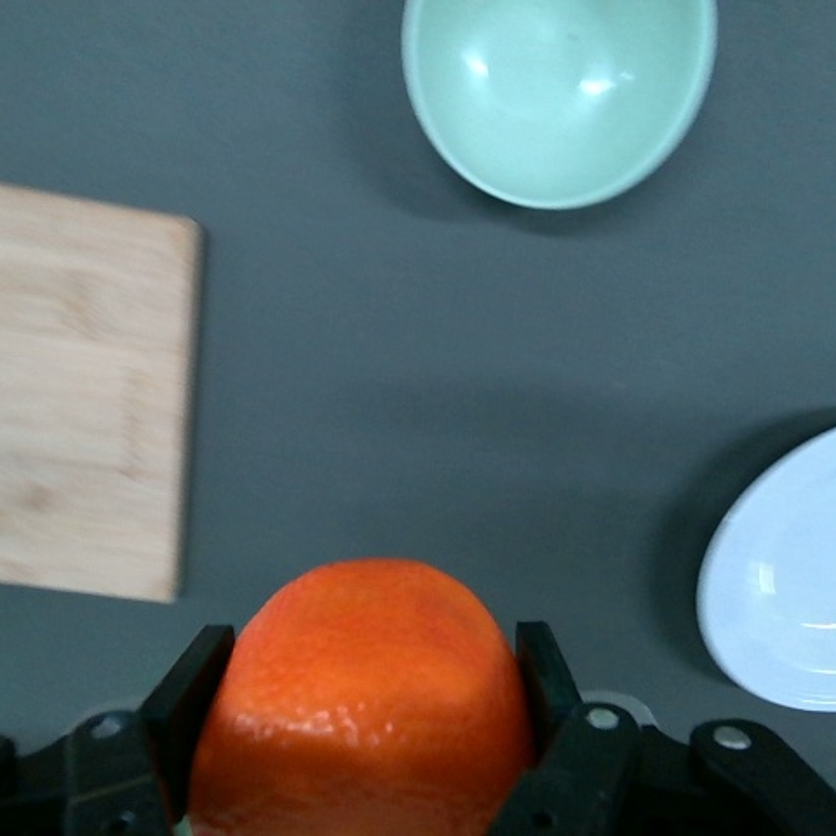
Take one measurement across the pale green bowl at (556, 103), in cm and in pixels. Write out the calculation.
True size ~ 12.9 cm
Opposite edges: (413, 104), (699, 104)
Apparent size = 699 - 413 = 286 px
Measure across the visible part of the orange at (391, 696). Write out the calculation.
True size ~ 5.6 cm
Opposite edges: (216, 696), (525, 696)
Apparent size = 525 - 216 = 309 px
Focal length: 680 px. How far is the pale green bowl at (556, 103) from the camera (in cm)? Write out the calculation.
Distance = focal length * true size / apparent size = 680 * 12.9 / 286 = 30.7 cm
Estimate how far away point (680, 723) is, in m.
0.498
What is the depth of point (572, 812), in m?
0.083
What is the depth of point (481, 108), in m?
0.334
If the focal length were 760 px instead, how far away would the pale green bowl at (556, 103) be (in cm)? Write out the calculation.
Distance = focal length * true size / apparent size = 760 * 12.9 / 286 = 34.3 cm
